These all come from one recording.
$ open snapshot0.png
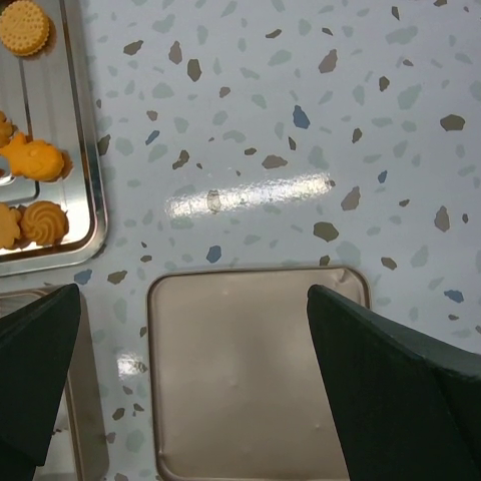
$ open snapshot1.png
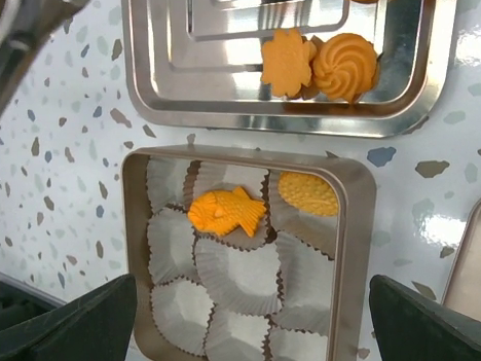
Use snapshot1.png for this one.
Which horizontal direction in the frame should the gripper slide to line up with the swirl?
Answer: right
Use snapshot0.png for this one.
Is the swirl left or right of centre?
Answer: left
